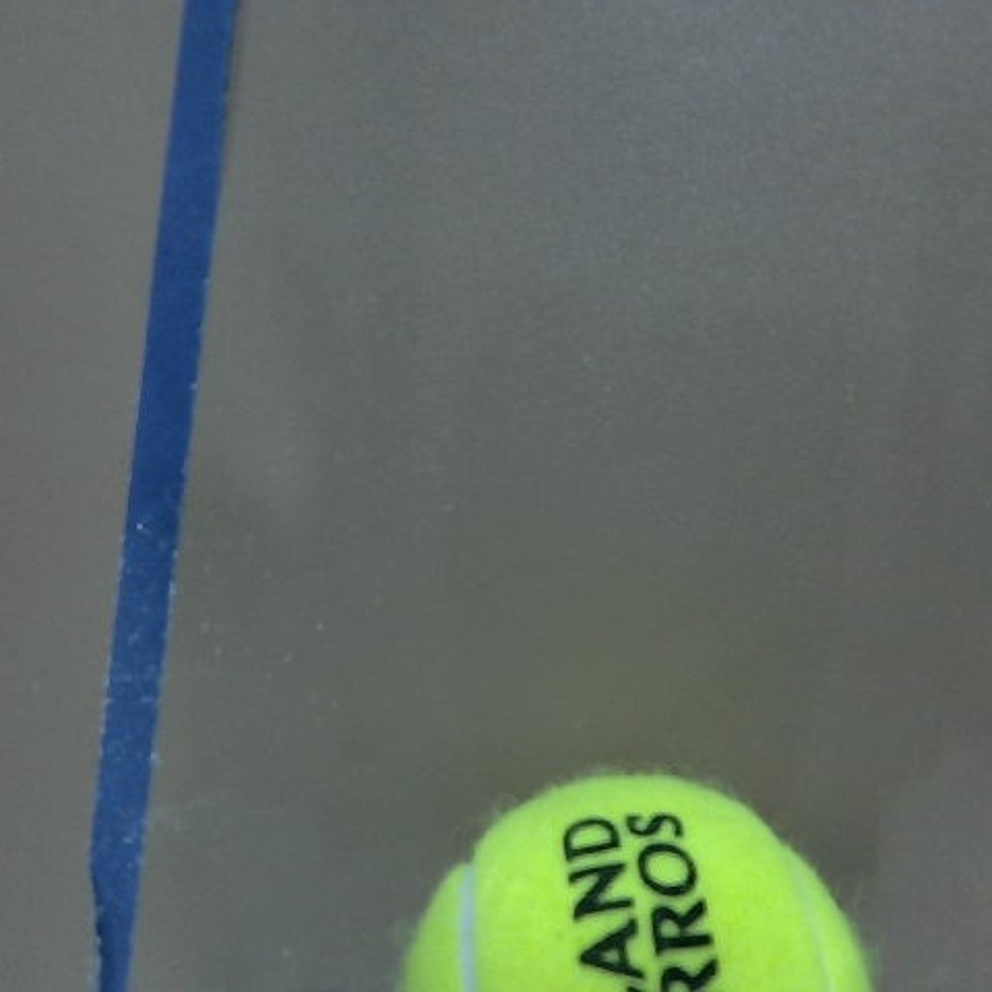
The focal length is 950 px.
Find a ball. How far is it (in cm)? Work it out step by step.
Position in the image: (618, 883)
Edges: (441, 883), (821, 883)
Size in the image = 821 - 441 = 380 px
Physical size ~ 5.4 cm
Distance from the camera = focal length * physical size / size in the image = 950 * 5.4 / 380 = 13.5 cm
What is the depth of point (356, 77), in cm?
16.2
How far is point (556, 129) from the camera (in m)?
0.162
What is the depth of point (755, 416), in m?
0.168
